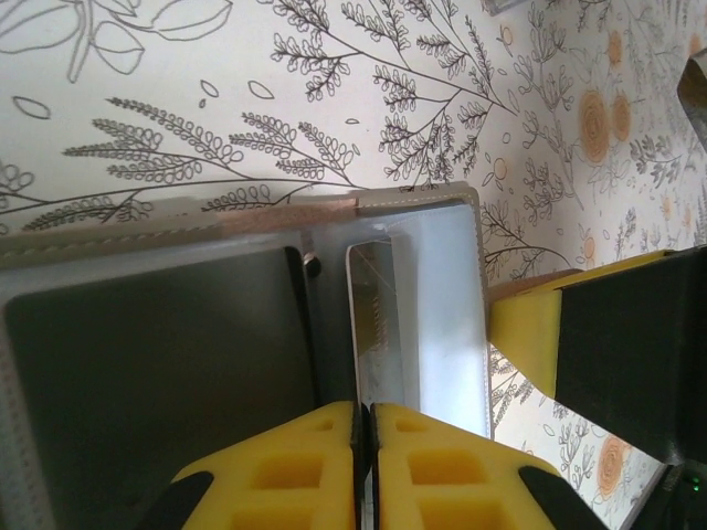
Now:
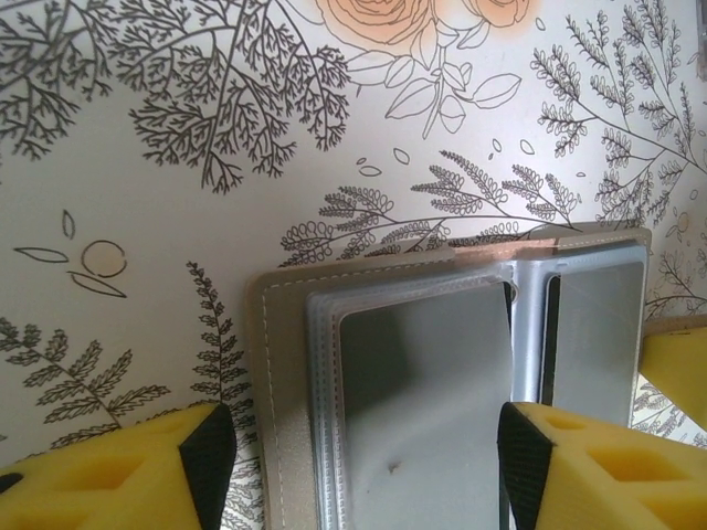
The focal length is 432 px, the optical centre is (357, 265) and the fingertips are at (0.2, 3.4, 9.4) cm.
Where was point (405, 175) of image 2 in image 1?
[48, 134]
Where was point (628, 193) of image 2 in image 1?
[423, 141]
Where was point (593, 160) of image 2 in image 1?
[367, 104]
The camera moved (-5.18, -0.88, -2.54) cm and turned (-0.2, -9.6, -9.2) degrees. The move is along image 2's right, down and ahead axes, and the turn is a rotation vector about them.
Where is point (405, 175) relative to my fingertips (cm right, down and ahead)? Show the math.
In image 1: (48, 134)
Lens distortion: small
Corrected for the turn = (48, 134) rotated by (0.2, 9.6, 9.2) degrees = (168, 106)
Disparity in x = 168 - 405 = -237 px
Pixels from centre = 168 - 357 = -189 px
Depth = (focal length · move right - pixels from centre · move ahead) / disparity = (432 · (-5.18) - (-189) · (-2.54)) / (-237) = (-2237.76 - 480.06) / (-237) = -2717.82 / (-237) = 11.5 cm
Right of the camera = (x - centre x) · depth / focal length = (405 - 357) · 11.5 / 432 = 1.3 cm
Down from the camera = (y - centre y) · depth / focal length = (175 - 265) · 11.5 / 432 = -2.4 cm
From the fingertips = (right, down, depth) - fingertips = (1.3, -2.4, 11.5) - (0.2, 3.4, 9.4) = (1.1, -5.8, 2.1) cm
Between the fingers? no
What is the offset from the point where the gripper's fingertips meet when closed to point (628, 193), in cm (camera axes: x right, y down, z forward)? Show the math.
In image 1: (423, 141)
Lens distortion: small
Corrected for the turn = (423, 141) rotated by (0.2, 9.6, 9.2) degrees = (520, 152)
Disparity in x = 520 - 628 = -108 px
Pixels from centre = 520 - 357 = 163 px
Depth = (focal length · move right - pixels from centre · move ahead) / disparity = (432 · (-5.18) - 163 · (-2.54)) / (-108) = (-2237.76 - (-414.02)) / (-108) = -1823.74 / (-108) = 16.9 cm
Right of the camera = (x - centre x) · depth / focal length = (628 - 357) · 16.9 / 432 = 10.6 cm
Down from the camera = (y - centre y) · depth / focal length = (193 - 265) · 16.9 / 432 = -2.8 cm
From the fingertips = (right, down, depth) - fingertips = (10.6, -2.8, 16.9) - (0.2, 3.4, 9.4) = (10.4, -6.2, 7.5) cm
Between the fingers? no
